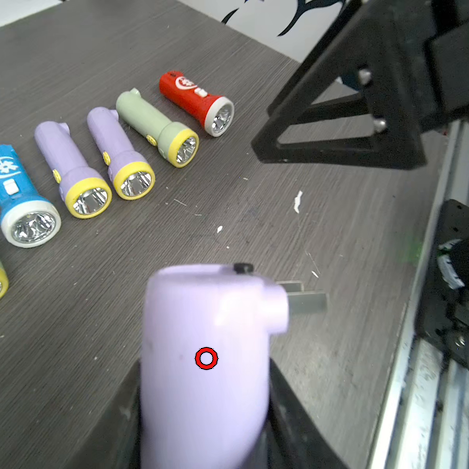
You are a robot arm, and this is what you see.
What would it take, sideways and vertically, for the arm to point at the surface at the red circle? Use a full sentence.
Centering the claw on the surface at the red circle means moving it 2 mm right and 32 mm up.
